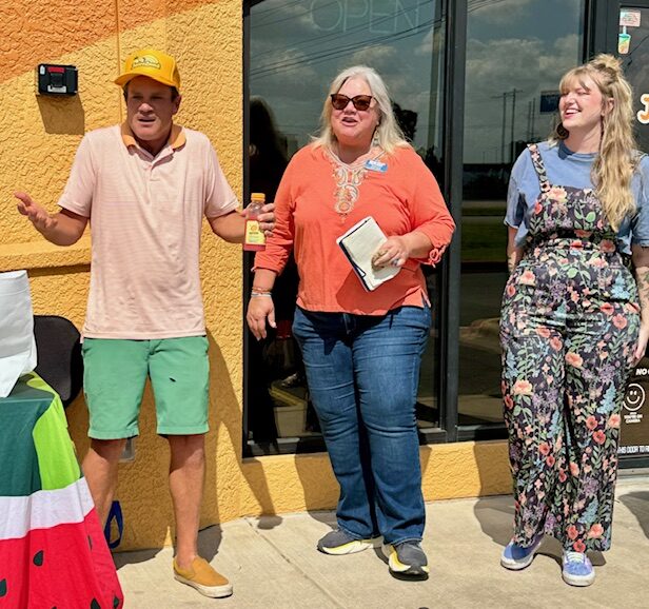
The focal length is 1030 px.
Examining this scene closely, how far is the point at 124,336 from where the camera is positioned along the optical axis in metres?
3.54

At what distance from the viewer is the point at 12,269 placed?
148 inches

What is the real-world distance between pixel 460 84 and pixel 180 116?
1.39m

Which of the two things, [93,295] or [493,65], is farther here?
[493,65]

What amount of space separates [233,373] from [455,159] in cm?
143

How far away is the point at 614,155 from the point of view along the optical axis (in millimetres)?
3785

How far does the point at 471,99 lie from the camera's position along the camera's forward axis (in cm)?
478

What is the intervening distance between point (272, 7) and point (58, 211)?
1.32 meters

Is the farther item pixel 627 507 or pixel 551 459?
pixel 627 507

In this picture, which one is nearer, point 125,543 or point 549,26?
point 125,543

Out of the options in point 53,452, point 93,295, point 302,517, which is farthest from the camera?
point 302,517

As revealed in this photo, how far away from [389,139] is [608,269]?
0.96 meters

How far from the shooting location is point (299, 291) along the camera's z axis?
3979 millimetres

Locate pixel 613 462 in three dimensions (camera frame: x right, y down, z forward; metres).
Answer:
(1.11, 0.61, 3.95)

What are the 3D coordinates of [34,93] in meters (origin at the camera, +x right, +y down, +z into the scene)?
(-1.08, -0.79, 3.82)

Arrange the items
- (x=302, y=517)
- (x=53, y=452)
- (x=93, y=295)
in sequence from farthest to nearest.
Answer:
(x=302, y=517) → (x=93, y=295) → (x=53, y=452)

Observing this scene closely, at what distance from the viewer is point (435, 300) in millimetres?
4855

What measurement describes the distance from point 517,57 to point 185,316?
7.31 ft

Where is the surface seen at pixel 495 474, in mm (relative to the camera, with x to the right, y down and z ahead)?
(813, 808, 4871)

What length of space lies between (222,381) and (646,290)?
1.73 metres

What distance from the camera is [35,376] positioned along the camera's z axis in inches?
129

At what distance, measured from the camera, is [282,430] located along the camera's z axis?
469 centimetres

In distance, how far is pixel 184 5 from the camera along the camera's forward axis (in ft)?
13.1
